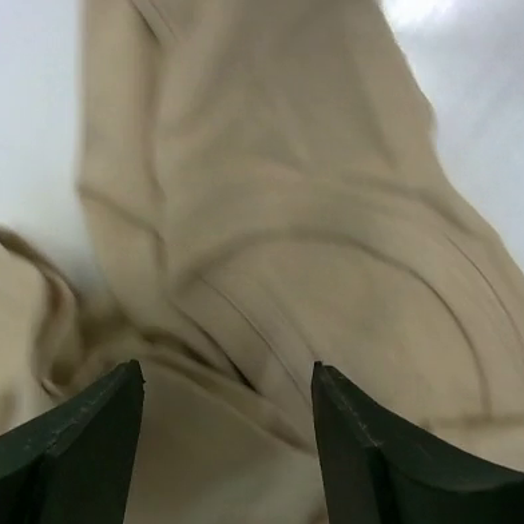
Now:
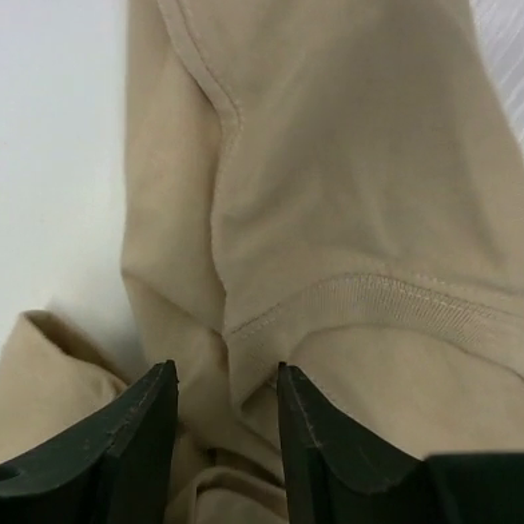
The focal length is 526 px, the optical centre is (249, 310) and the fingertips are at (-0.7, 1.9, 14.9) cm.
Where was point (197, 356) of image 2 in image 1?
[140, 257]
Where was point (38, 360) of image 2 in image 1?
out of view
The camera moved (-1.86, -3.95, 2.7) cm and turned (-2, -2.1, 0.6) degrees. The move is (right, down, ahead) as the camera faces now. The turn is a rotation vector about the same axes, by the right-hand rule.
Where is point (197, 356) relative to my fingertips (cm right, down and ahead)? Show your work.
Same point in image 1: (140, 257)
Lens distortion: small
With the camera's turn undone = (140, 257) rotated by (2, 2.1, -0.6) degrees = (159, 240)
Disparity in y = 240 − 356 = -116 px
Pixels from centre = 240 − 310 = -70 px
Depth = (focal length × move down − pixels from centre × move ahead) / disparity = (526 × (-3.95) − (-70) × 2.7) / (-116) = (-2077.7 − (-189)) / (-116) = -1888.7 / (-116) = 16.3 cm
Right of the camera = (x − centre x) × depth / focal length = (197 − 249) × 16.3 / 526 = -1.6 cm
Down from the camera = (y − centre y) × depth / focal length = (356 − 310) × 16.3 / 526 = 1.4 cm
Offset = (right, down, depth) − fingertips = (-1.6, 1.4, 16.3) − (-0.7, 1.9, 14.9) = (-0.9, -0.5, 1.4) cm
Between the fingers? maybe
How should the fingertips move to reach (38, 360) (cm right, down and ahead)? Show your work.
Same point in image 1: out of view, so can't triangulate
Depth by eye ≈ 18.7 cm
Right of the camera = (x − centre x) × depth / focal length = (38 − 249) × 18.7 / 526 = -7.5 cm
Down from the camera = (y − centre y) × depth / focal length = (360 − 310) × 18.7 / 526 = 1.8 cm
Offset = (right, down, depth) − fingertips = (-7.5, 1.8, 18.7) − (-0.7, 1.9, 14.9) = (-6.8, -0.1, 3.8) cm
Between the fingers? no
